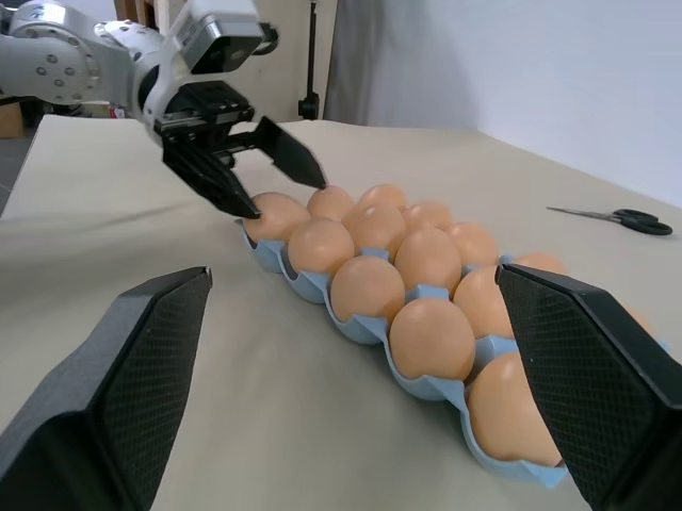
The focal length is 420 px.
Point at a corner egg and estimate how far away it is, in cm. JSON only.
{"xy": [432, 341], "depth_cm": 18.7}
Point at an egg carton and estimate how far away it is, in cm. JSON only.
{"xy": [368, 330], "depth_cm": 21.2}
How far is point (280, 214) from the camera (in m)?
0.278
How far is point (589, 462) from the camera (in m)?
0.068
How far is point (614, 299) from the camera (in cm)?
7.4
